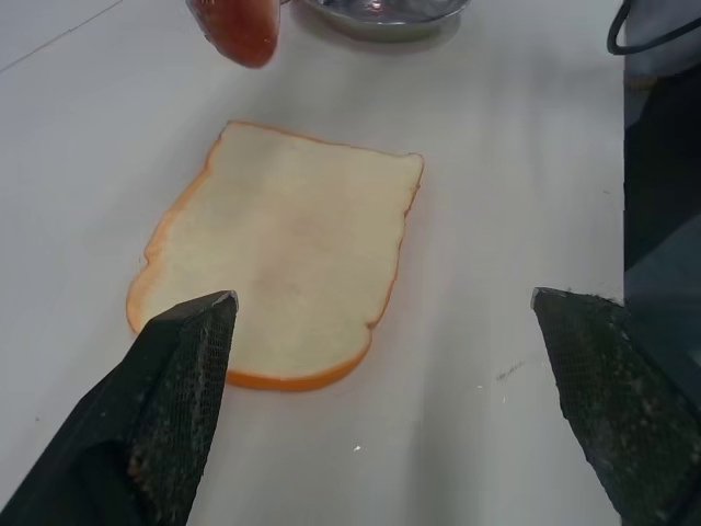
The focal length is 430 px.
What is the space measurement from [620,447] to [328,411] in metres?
0.102

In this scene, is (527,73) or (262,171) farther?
(527,73)

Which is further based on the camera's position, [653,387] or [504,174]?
[504,174]

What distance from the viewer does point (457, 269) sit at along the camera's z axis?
0.193m

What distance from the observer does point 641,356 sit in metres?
0.066

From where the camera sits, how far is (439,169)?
23.6 cm

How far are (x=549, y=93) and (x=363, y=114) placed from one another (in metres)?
0.135

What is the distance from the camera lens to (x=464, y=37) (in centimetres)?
32.9

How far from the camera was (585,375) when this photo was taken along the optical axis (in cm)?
8.0

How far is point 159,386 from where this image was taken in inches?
2.51

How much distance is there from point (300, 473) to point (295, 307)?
0.058m

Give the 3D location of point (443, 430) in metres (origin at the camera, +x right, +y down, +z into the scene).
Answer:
(0.033, 0.058, 0.154)

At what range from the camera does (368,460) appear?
0.147 meters

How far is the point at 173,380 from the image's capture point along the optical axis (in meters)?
0.068

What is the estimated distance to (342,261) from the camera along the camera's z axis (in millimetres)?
182

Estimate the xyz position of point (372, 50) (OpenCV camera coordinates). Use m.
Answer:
(0.017, -0.159, 0.315)

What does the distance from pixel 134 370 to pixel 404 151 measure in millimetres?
207

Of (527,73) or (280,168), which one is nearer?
(280,168)

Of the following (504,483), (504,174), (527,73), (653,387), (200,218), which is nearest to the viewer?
(653,387)

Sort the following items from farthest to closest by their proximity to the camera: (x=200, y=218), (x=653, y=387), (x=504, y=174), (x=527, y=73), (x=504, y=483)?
1. (x=527, y=73)
2. (x=504, y=174)
3. (x=200, y=218)
4. (x=504, y=483)
5. (x=653, y=387)

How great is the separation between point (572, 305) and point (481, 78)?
0.258 metres

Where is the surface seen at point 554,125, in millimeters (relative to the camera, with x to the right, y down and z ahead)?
(131, -91, 275)

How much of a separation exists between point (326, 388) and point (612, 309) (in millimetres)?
105
